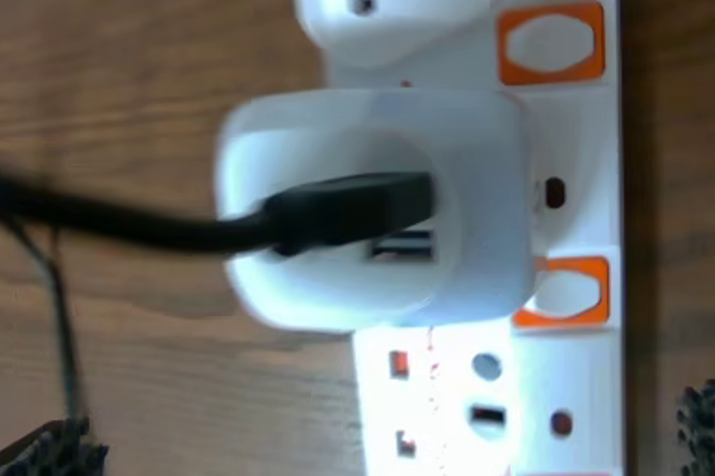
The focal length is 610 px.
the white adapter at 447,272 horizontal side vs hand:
right
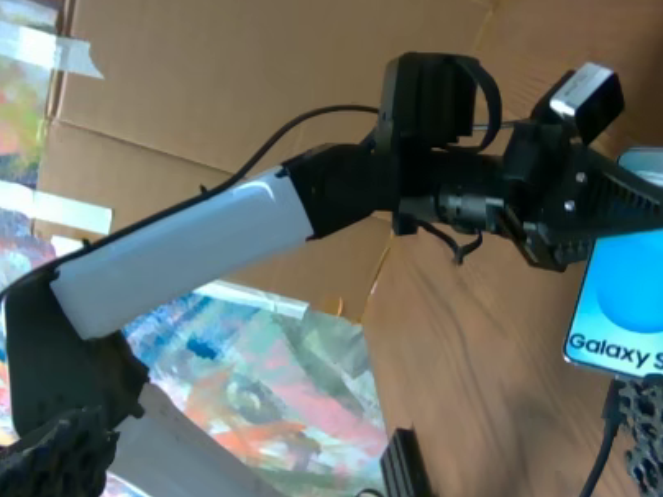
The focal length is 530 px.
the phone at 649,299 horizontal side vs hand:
right
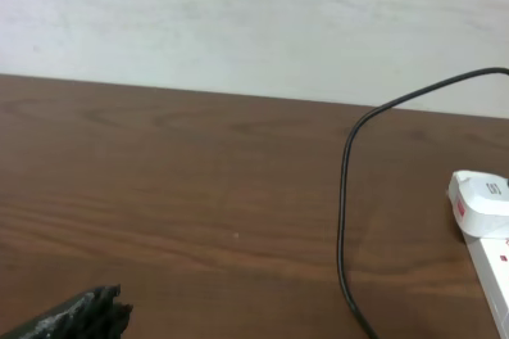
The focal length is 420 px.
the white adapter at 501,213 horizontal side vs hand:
right
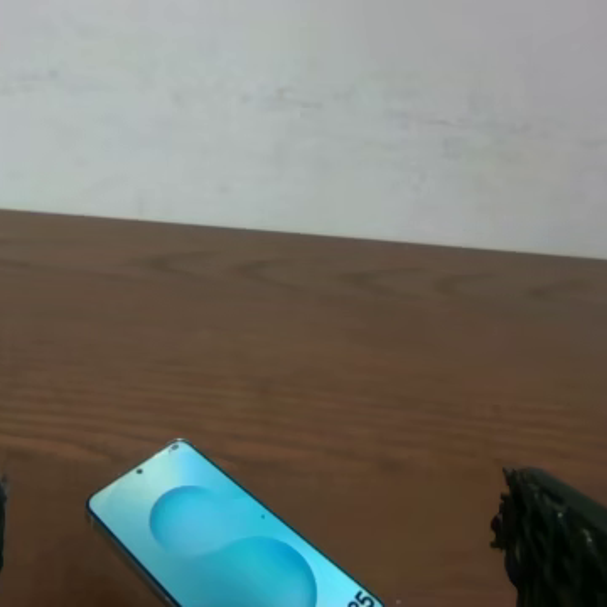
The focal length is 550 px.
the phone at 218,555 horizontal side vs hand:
left
